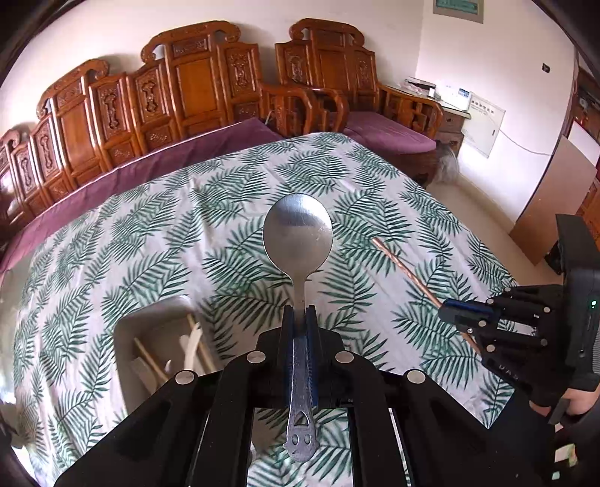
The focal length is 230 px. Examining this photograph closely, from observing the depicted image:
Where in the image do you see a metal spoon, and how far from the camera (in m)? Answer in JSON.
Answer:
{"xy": [298, 235], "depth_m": 0.139}

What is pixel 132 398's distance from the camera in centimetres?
17.0

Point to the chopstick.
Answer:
[402,266]

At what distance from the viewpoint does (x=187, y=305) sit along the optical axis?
24.8 cm

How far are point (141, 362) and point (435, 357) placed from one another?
1.252 ft

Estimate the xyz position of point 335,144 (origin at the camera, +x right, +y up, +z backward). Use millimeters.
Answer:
(106, 334, -631)

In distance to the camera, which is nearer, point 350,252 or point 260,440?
point 260,440

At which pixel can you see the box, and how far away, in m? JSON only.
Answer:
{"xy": [158, 337], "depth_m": 0.255}

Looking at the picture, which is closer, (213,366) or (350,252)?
(213,366)

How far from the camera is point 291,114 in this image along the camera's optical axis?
2.642ft

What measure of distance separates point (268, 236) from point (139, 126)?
1.223 meters

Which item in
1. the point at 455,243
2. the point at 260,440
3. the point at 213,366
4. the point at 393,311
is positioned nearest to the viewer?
the point at 260,440

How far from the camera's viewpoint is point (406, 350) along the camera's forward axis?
25.8cm

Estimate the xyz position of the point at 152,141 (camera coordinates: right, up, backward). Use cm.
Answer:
(-75.5, 58.5, -90.3)

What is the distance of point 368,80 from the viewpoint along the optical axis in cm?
117.4

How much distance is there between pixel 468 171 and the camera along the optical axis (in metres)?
1.369

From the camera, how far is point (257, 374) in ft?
0.245

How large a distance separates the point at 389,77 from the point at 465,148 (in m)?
0.799

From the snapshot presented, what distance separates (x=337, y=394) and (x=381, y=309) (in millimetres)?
254

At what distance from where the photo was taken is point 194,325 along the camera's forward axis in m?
0.268
